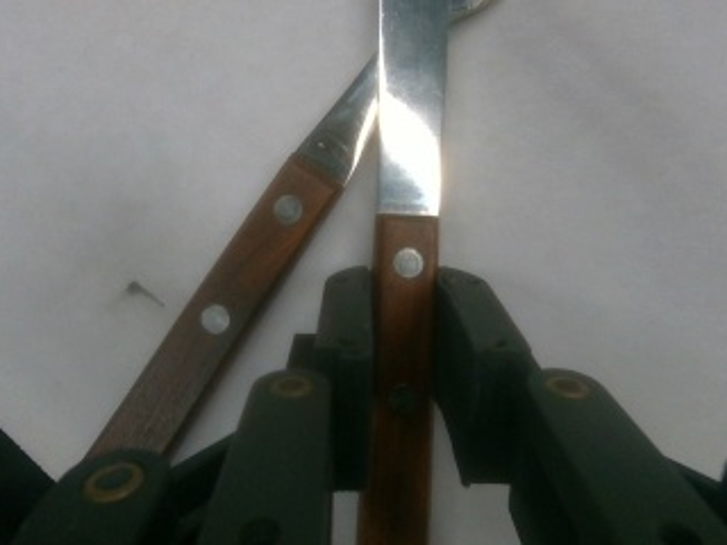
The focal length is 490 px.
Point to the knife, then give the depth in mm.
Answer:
(400, 282), 88 mm

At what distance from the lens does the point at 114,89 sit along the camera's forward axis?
10.8 cm

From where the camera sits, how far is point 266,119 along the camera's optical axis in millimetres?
109

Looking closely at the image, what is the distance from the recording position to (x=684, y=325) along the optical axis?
111 mm

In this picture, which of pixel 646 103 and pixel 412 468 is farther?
pixel 646 103

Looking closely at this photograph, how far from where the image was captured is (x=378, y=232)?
0.292 feet

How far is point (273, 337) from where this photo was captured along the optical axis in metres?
0.111

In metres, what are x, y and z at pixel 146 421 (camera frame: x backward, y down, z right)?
(-0.101, 0.031, -0.045)

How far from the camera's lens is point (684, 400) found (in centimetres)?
11.1

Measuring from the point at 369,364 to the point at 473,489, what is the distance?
6.0 cm

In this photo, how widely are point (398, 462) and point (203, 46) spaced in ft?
0.314

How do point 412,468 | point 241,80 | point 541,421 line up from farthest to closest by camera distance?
point 241,80
point 412,468
point 541,421

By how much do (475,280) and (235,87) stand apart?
6.8 cm

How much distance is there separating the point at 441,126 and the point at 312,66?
0.037 metres

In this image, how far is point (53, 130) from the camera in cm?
10.9

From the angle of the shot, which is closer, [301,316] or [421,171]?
[421,171]

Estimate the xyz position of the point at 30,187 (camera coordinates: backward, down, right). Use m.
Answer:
(-0.109, -0.019, -0.075)

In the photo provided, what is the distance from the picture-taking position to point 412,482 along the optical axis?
8.7 cm
